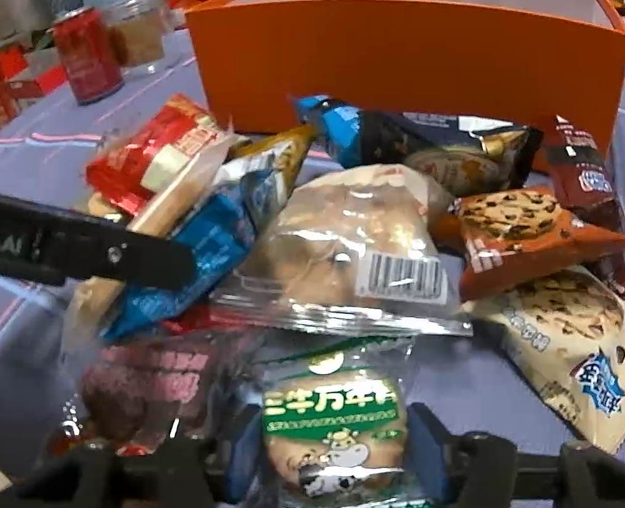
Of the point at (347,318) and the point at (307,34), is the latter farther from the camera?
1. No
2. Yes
2

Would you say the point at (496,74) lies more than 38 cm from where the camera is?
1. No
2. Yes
1

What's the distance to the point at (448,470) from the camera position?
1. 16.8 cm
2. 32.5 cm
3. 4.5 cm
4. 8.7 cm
4

